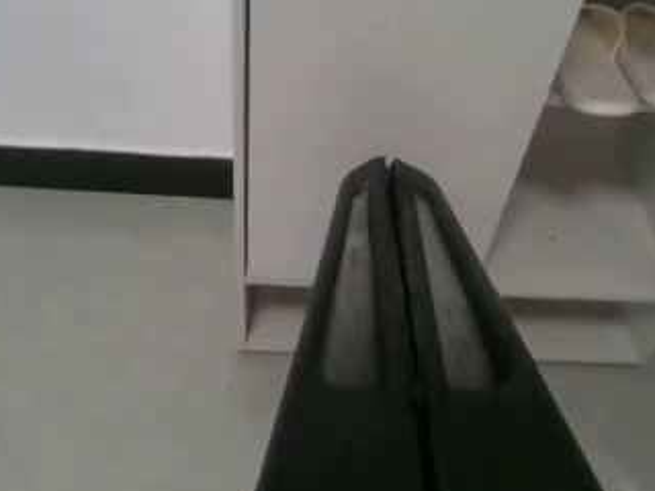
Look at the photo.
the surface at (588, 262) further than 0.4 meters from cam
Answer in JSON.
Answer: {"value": true}
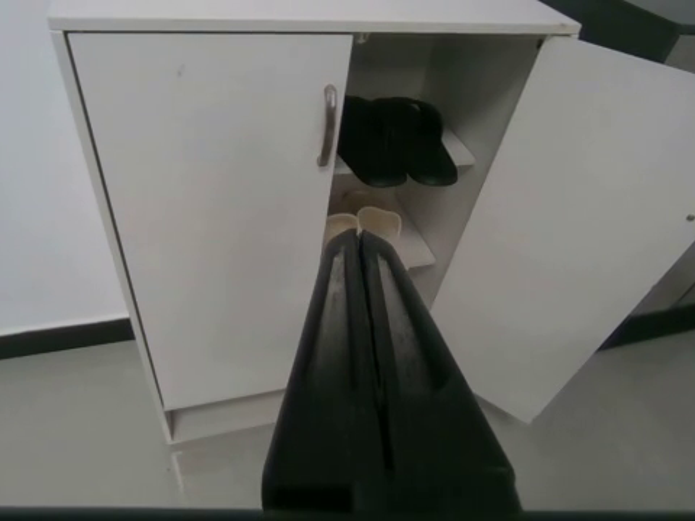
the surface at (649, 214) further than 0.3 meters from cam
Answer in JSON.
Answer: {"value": true}
